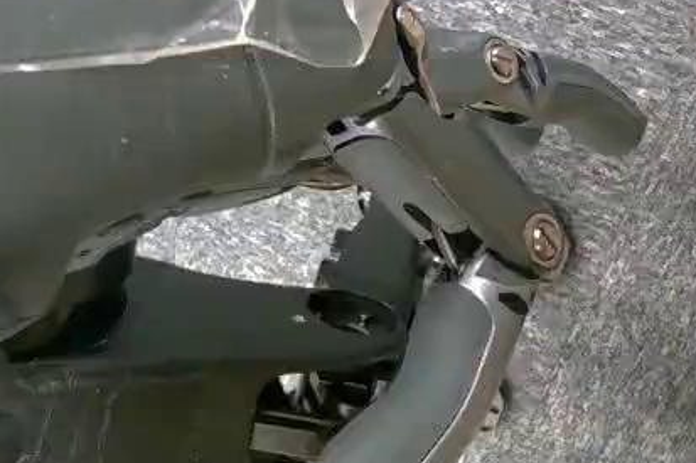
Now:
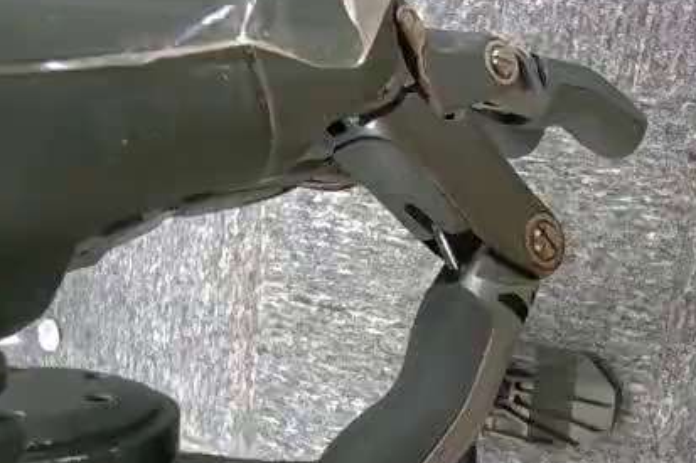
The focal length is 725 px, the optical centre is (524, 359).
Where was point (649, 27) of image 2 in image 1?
out of view
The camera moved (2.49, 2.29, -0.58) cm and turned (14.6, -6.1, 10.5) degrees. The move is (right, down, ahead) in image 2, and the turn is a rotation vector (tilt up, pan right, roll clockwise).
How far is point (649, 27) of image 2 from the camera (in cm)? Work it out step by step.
Same point in image 1: out of view, so can't triangulate
Depth ≈ 64.3 cm
